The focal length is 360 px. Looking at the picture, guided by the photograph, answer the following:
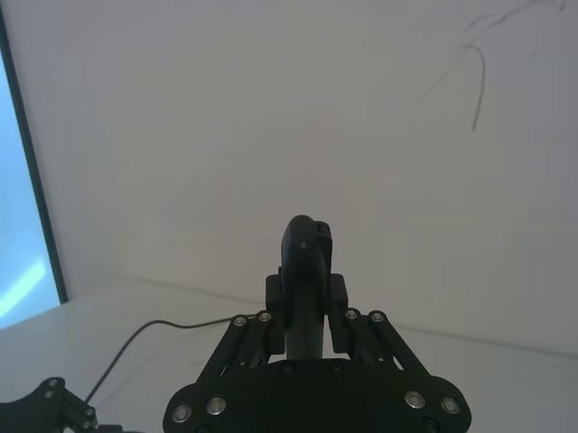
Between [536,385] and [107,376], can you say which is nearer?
[536,385]

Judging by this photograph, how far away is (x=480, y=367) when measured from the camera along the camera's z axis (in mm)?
445

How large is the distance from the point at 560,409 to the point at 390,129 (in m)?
0.37

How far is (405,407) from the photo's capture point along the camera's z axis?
0.10 m

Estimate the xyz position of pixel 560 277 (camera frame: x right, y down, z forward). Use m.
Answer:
(0.346, 0.077, 0.446)

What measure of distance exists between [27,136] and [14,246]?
286 mm

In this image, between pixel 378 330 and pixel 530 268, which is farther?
pixel 530 268

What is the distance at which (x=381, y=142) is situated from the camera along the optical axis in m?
0.49

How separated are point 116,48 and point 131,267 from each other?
0.45 m

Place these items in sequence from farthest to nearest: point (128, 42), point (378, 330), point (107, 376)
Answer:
point (128, 42) > point (107, 376) > point (378, 330)

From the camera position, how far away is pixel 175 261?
72.7 centimetres

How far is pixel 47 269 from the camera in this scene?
905 millimetres

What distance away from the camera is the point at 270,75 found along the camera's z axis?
0.53 meters

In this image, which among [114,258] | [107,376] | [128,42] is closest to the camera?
[107,376]

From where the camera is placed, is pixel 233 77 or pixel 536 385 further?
pixel 233 77

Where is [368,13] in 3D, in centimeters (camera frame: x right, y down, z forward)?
(10.5, -25.9, 45.0)

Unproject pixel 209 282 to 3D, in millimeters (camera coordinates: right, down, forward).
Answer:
(-151, 131, 702)

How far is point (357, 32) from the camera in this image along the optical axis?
46.1 centimetres

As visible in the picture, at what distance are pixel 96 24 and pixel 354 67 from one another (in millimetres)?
478

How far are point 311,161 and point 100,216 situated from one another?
522 millimetres

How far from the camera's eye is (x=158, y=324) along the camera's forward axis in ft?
1.93

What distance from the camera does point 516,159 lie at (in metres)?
0.43

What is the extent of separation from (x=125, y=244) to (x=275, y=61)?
518 millimetres
